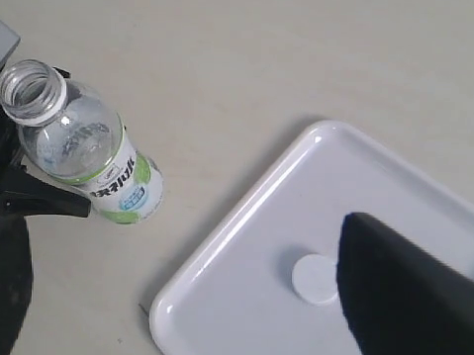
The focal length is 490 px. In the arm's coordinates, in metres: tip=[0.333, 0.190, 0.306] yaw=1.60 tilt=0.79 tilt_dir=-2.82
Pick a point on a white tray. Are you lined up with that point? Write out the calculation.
White tray: pixel (262, 262)
Going straight down, the gripper lands at: (280, 298)
Offset right in the image ≈ -0.013 m
Offset up in the image ≈ 0.029 m
Image right, in the arm's axes = (cos(yaw), sin(yaw)) = (cos(1.60), sin(1.60)) = (-0.029, 1.000)
Image up, in the arm's axes = (-sin(yaw), cos(yaw)) = (-1.000, -0.029)
Move = offset right × image right + offset up × image up = -0.013 × (-0.029, 1.000) + 0.029 × (-1.000, -0.029) = (-0.029, -0.014) m
Goal = tip + move = (0.333, 0.190) + (-0.029, -0.014) = (0.304, 0.176) m
Length of the move = √((-0.029)² + (-0.014)²) = 0.032 m
Lined up (within 0.02 m)? 0.032 ≥ 0.02, so no
